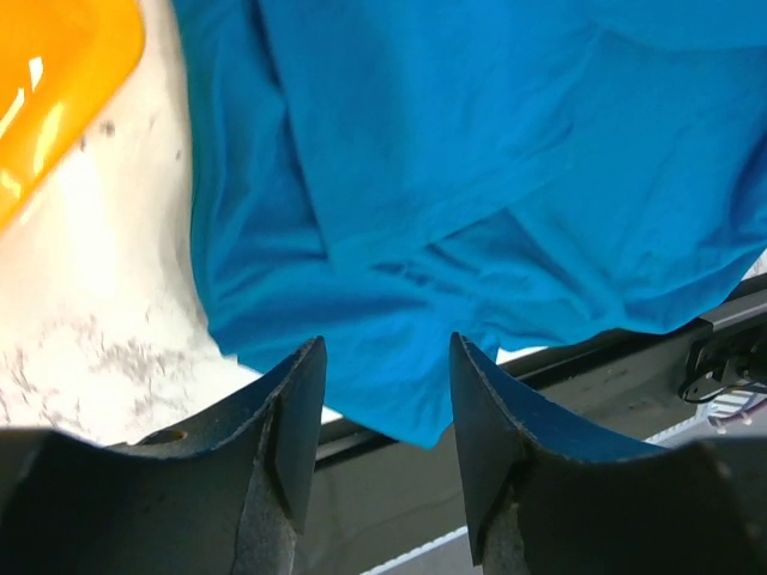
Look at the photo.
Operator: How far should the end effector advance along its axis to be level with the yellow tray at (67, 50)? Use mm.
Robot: Still 54 mm.
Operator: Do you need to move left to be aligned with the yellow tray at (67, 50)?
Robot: yep
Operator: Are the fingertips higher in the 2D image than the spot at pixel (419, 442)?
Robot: Yep.
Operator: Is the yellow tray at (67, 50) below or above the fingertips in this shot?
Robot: In the shot, the yellow tray at (67, 50) is above the fingertips.
